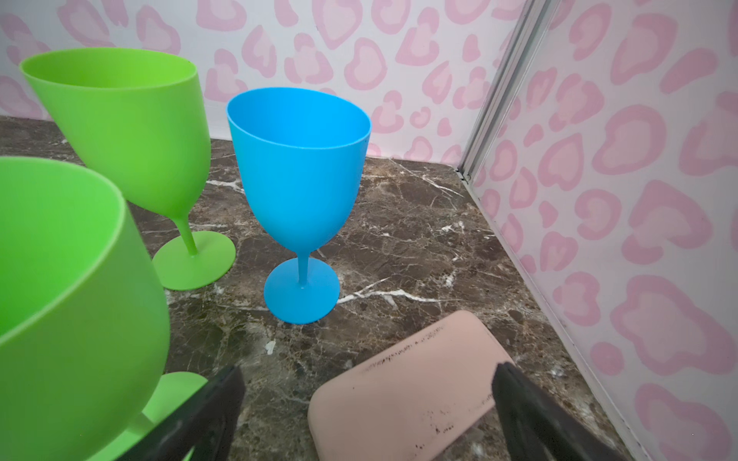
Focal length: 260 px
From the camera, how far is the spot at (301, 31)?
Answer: roughly 39.6 centimetres
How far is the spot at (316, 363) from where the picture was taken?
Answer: roughly 21.6 centimetres
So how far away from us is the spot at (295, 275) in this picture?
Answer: roughly 27.0 centimetres
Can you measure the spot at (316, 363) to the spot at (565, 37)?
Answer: roughly 50.7 centimetres
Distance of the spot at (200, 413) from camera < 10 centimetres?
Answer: yes
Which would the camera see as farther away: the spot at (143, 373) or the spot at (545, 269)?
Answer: the spot at (545, 269)
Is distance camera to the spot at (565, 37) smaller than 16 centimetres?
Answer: no
